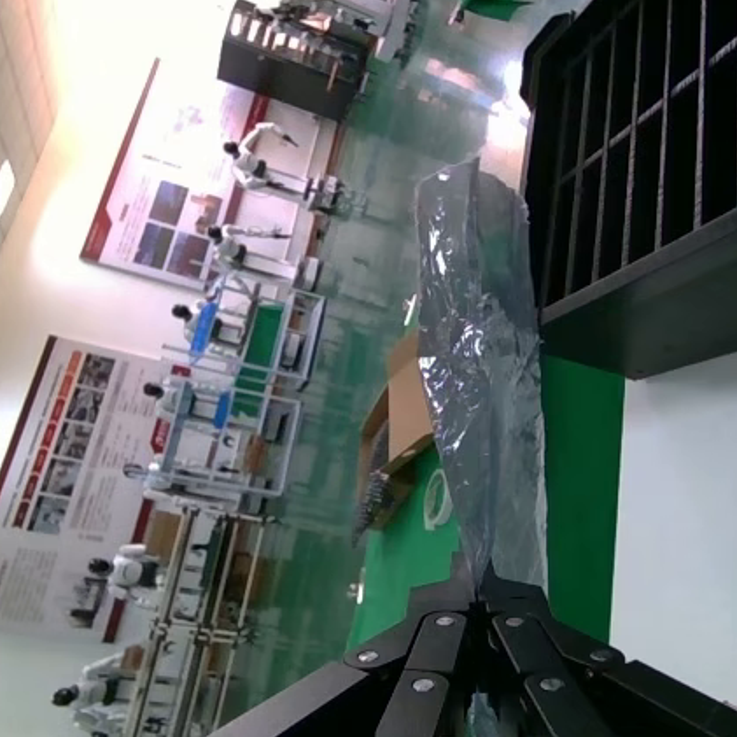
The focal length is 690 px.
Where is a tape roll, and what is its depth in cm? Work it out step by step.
Pixel: (433, 519)
Opposite edges: (438, 470), (438, 526)
Apparent size = 526 − 470 = 56 px
Physical size ≈ 8.9 cm
Depth = focal length × physical size / apparent size = 690 × 8.9 / 56 = 109.7 cm
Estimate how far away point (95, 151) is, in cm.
747.8
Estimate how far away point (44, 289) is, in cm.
703.8
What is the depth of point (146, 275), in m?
7.39
